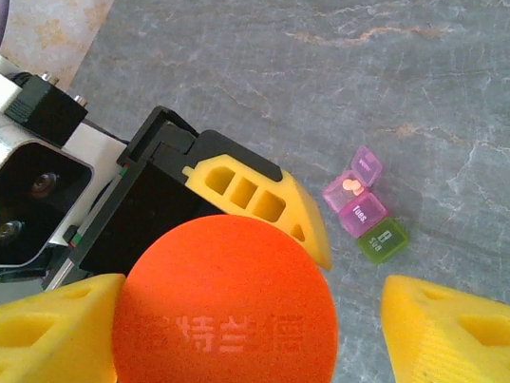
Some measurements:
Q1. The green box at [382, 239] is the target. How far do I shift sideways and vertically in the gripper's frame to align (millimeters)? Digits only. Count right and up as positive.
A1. 113, -142

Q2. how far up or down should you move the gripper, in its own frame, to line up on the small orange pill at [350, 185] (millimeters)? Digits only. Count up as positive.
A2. -117

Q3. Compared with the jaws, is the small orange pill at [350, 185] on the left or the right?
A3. right

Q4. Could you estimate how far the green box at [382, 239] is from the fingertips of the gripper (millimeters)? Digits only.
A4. 267

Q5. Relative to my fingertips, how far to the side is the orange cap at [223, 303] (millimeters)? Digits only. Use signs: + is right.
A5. -7

